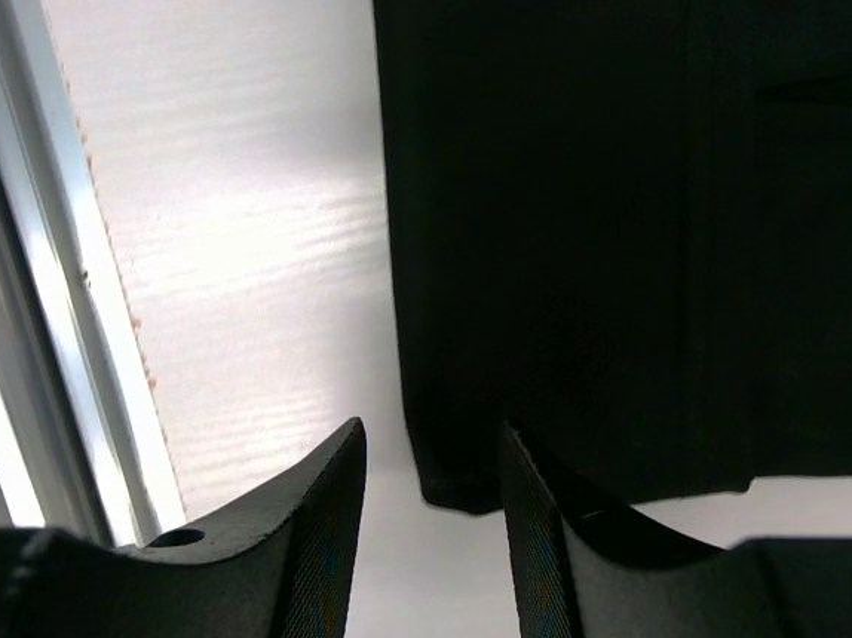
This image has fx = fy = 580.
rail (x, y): 17,297
